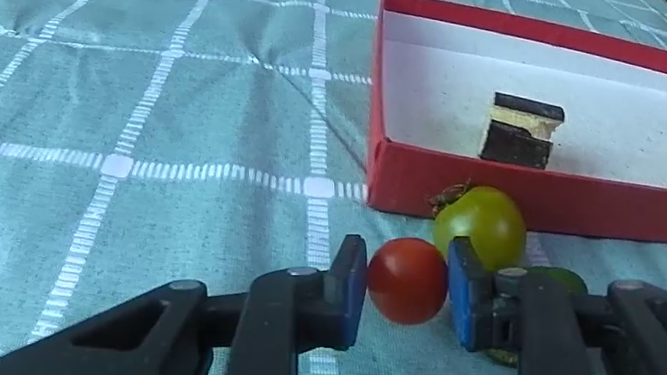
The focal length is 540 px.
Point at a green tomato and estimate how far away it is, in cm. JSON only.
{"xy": [483, 225], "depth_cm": 18.3}
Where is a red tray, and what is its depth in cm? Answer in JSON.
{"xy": [570, 205], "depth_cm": 21.6}
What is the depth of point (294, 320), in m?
0.083
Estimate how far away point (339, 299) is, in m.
0.100
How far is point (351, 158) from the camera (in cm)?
24.6
